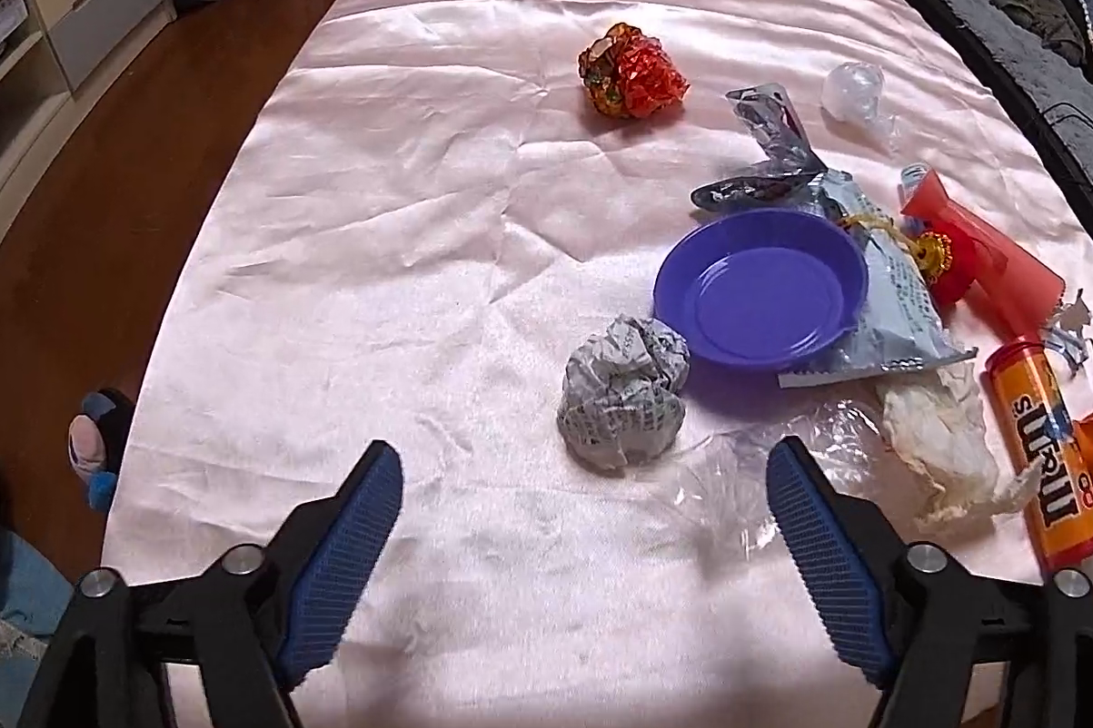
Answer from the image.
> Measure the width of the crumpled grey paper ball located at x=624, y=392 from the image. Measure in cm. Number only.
3.6
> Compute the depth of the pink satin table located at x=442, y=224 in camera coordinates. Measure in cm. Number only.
22.6
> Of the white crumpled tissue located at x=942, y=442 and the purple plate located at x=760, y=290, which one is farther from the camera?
purple plate
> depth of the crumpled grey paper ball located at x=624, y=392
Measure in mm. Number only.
155
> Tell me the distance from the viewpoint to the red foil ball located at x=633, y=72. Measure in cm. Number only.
24.7
